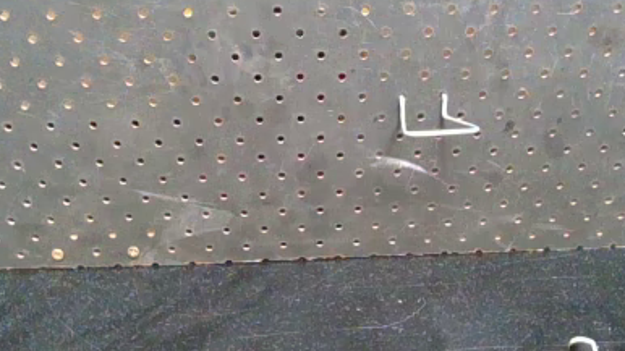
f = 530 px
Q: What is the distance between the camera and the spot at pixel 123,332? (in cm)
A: 31.4
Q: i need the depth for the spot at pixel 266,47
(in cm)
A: 32.0
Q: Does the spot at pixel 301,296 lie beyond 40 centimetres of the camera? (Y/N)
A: N
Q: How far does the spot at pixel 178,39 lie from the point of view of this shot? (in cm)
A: 31.5
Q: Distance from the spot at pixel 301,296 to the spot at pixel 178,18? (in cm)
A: 18.9
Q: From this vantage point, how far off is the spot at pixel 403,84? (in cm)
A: 33.3
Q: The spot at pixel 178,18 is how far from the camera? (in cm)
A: 31.0
